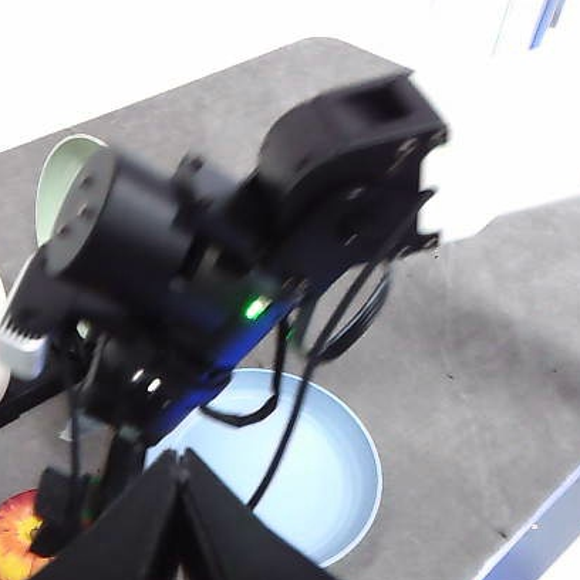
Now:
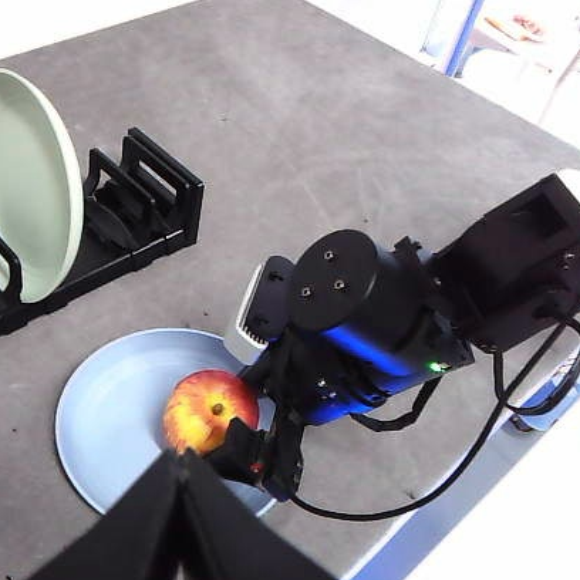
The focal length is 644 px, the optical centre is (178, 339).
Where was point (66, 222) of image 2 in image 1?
hidden
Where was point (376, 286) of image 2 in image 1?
moved
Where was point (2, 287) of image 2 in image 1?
[83, 335]
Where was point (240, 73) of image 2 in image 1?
hidden
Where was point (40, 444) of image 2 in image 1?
hidden
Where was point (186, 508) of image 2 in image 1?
on the gripper
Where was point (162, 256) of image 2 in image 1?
hidden
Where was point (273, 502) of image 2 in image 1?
[358, 540]
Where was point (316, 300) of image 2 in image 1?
moved
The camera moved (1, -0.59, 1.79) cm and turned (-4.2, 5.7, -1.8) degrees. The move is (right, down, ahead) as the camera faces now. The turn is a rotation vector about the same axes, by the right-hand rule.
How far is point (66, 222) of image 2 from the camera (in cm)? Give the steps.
Same point in image 1: hidden, so can't triangulate
Depth by eye ≈ 53.5 cm
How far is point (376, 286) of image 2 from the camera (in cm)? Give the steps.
Same point in image 1: it moved, so can't triangulate
Depth by eye ≈ 33.2 cm
